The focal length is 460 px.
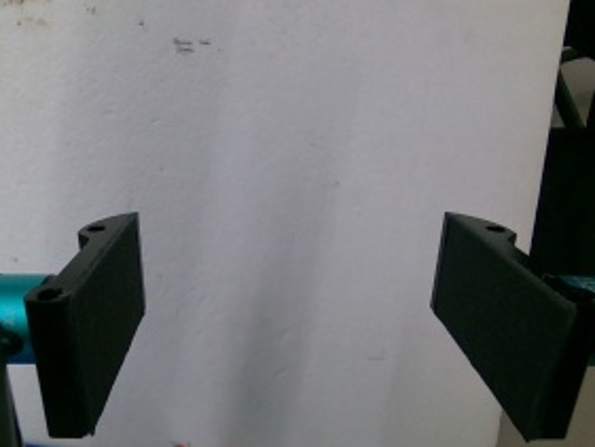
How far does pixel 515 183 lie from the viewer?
21.2 cm

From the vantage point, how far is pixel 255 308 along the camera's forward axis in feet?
0.687

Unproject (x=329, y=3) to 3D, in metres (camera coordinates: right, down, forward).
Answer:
(0.013, -0.094, 0.201)

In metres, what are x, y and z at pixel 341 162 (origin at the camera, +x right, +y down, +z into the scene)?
(0.019, -0.027, 0.207)

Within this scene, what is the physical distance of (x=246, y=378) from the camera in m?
0.211

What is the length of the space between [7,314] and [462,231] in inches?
3.57

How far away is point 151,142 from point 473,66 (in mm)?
144

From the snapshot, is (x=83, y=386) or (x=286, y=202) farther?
(x=286, y=202)

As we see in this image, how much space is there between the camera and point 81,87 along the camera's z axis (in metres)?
0.198

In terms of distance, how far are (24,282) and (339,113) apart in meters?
0.155

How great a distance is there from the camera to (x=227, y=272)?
207 millimetres

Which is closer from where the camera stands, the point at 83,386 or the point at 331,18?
the point at 83,386

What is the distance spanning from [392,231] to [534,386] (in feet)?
0.438

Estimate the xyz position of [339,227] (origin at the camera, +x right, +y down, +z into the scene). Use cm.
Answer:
(1.8, 0.2, 20.9)

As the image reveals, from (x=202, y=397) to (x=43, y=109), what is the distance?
0.496ft

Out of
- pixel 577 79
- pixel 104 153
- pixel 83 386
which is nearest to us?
pixel 83 386

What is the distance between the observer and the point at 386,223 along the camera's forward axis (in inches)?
8.28

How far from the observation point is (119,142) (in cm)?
20.0

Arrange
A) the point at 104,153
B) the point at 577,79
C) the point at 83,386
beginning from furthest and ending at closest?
the point at 577,79 → the point at 104,153 → the point at 83,386

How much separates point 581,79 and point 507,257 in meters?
0.722

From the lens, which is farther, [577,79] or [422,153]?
[577,79]

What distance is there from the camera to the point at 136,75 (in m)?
0.199

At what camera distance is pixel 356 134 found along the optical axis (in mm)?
206
